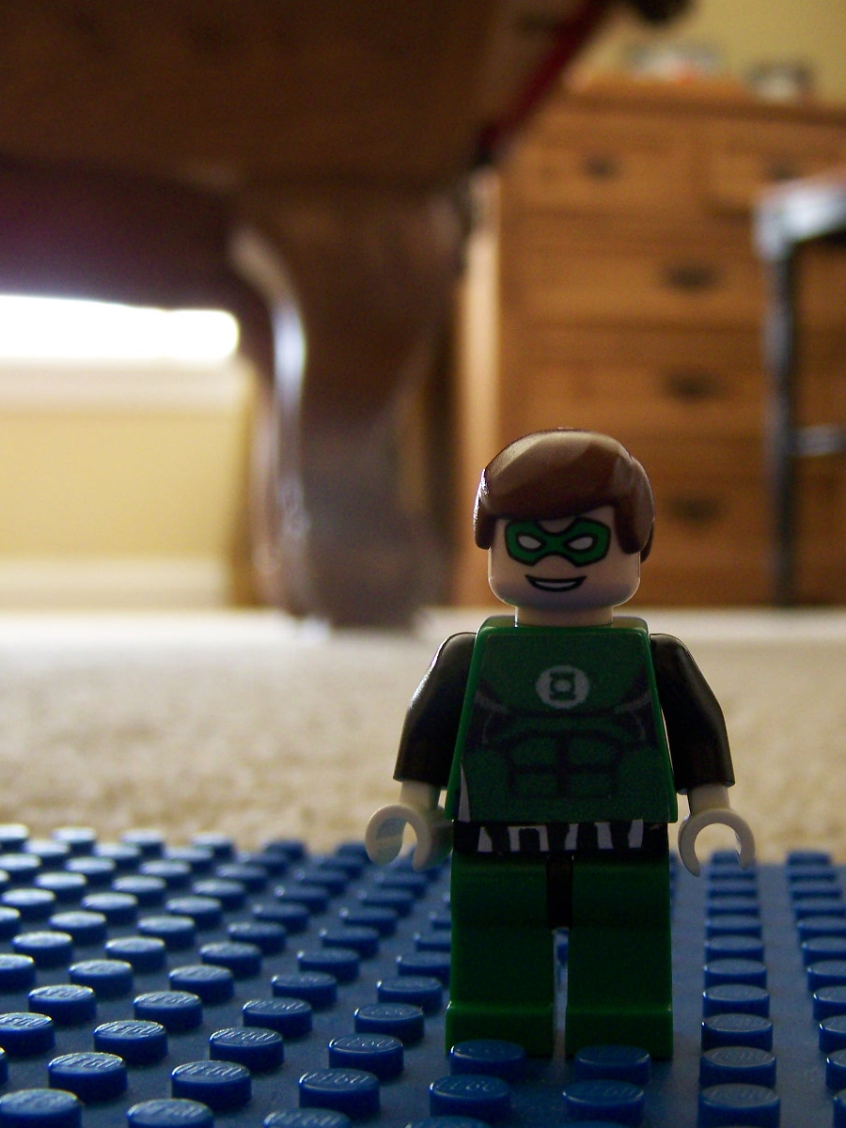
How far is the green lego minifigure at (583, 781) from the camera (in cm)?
11.5
